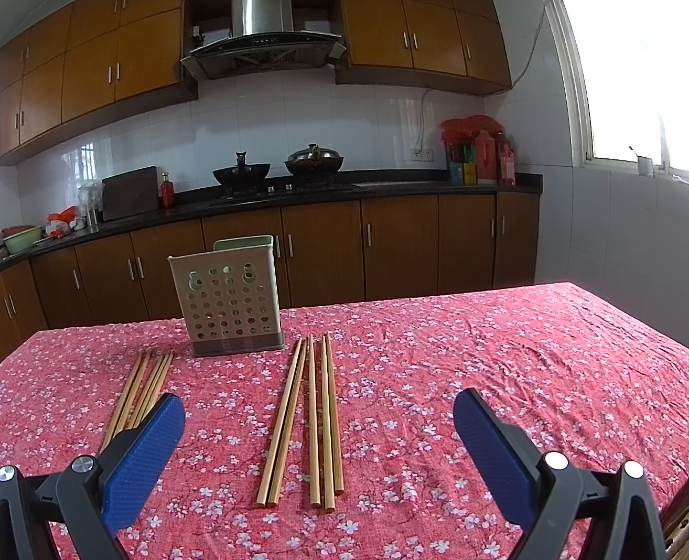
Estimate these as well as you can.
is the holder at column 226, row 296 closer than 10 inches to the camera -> no
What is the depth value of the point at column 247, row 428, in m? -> 0.278 meters or so.
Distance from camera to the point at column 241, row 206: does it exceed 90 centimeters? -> yes
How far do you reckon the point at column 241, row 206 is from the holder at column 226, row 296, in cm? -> I get 114.0 centimeters.
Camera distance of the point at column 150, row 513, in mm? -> About 168 millimeters from the camera.
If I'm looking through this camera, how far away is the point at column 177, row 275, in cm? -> The point at column 177, row 275 sits about 36.5 centimeters away.
